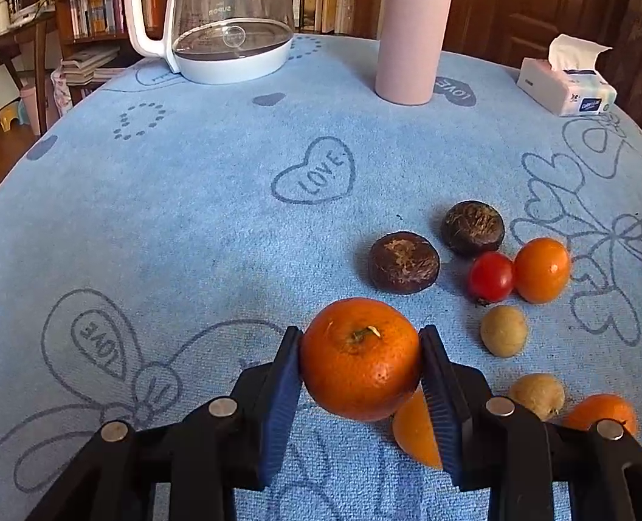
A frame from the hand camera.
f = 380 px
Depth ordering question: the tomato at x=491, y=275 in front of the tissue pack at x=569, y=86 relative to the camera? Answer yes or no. Yes
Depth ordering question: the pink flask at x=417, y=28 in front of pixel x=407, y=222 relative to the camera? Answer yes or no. No
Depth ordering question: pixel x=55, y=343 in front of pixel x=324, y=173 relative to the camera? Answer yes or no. Yes
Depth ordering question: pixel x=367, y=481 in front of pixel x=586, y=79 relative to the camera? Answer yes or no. Yes
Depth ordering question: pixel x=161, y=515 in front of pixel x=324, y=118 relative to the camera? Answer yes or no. Yes
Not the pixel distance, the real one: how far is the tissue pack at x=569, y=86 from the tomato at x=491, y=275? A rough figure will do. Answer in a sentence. I get 334 mm.
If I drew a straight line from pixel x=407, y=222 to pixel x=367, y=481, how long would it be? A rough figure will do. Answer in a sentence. It's about 164 mm.
